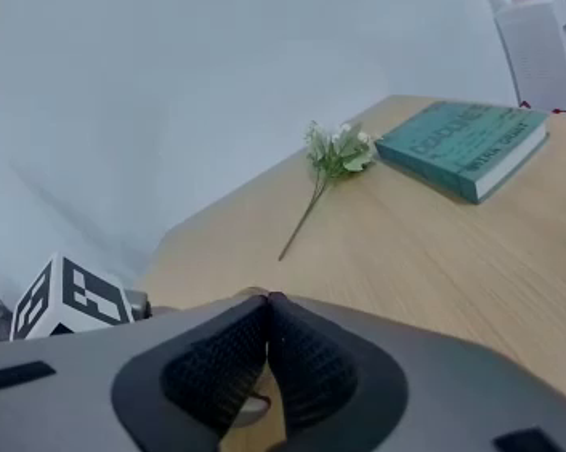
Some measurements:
Question: What depth would a depth sensor at the camera report for the surface at column 241, row 241 in centimetres? Leave out the unit.
Answer: 55.9

Question: What depth would a depth sensor at the camera report for the surface at column 444, row 24 in centimetres? Leave out the unit.
Answer: 67.5

Question: What depth would a depth sensor at the camera report for the surface at column 93, row 71 in centimetres? Leave out the unit.
Answer: 64.8

Question: What depth would a depth sensor at the camera report for the surface at column 387, row 29 in centimetres? Leave out the unit.
Answer: 68.3

